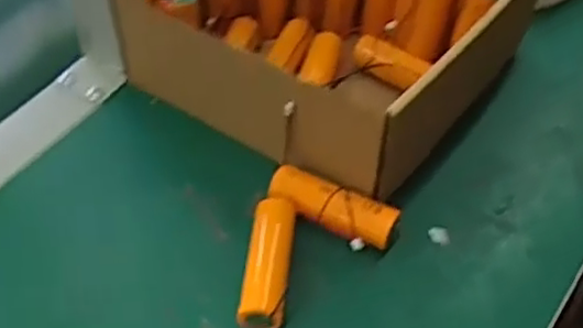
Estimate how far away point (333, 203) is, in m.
0.38
